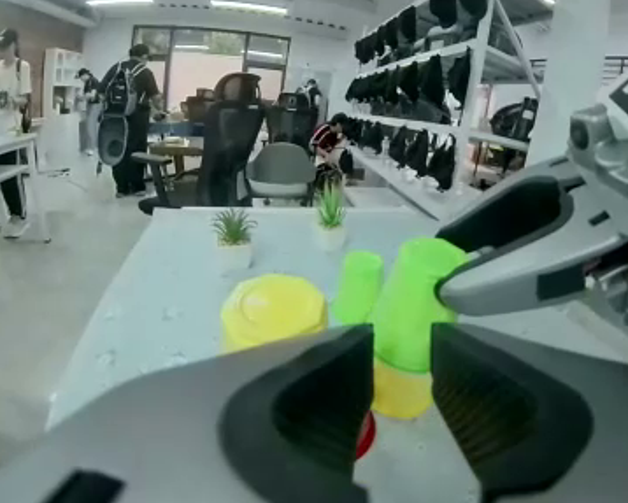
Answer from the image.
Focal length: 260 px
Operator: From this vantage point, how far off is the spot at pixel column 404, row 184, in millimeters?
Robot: 1580 millimeters.
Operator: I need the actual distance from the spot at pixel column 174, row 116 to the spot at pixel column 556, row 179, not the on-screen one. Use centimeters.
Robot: 375.8 centimeters.
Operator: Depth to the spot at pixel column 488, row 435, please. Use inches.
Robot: 2.4 inches.
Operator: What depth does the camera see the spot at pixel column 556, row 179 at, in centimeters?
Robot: 11.1 centimeters.
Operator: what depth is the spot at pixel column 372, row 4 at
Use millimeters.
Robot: 2944 millimeters.
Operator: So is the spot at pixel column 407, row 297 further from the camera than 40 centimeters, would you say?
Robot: No.
